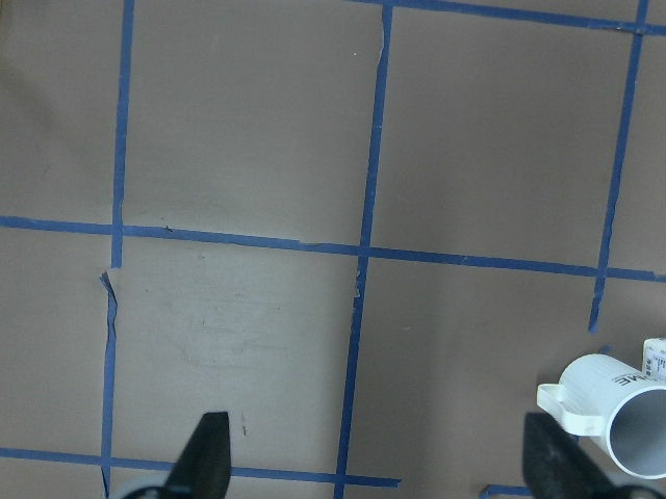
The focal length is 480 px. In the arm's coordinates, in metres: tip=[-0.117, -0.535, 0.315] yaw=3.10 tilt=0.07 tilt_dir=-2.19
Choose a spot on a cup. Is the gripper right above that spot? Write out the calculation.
Cup: pixel (623, 426)
Where the gripper would land: (339, 291)
Gap right in the picture ≈ 0.272 m
Gap up in the picture ≈ -0.135 m
Picture right, in the arm's axes = (cos(yaw), sin(yaw)) = (cos(3.10), sin(3.10)) = (-0.999, 0.042)
Picture up, in the arm's axes = (-sin(yaw), cos(yaw)) = (-0.042, -0.999)
Move = gap right · picture right + gap up · picture up = 0.272 · (-0.999, 0.042) + (-0.135) · (-0.042, -0.999) = (-0.266, 0.146) m
Target = tip + move = (-0.117, -0.535) + (-0.266, 0.146) = (-0.383, -0.389) m
Distance to move = √((-0.266)² + 0.146²) = 0.303 m
Lined up (within 0.02 m)? 0.303 ≥ 0.02, so no
